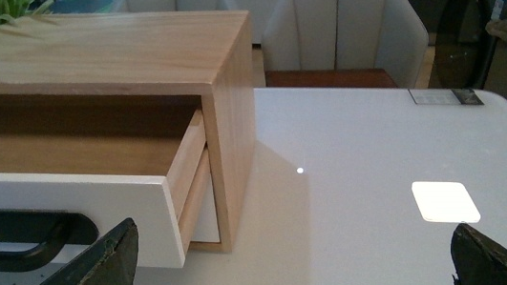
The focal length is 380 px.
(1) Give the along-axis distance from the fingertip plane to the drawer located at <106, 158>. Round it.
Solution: 25 centimeters
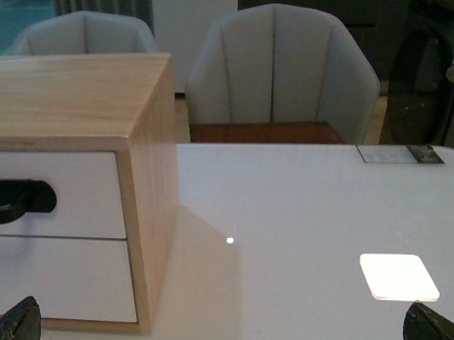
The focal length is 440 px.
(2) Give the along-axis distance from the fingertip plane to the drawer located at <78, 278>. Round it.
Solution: 24 centimeters
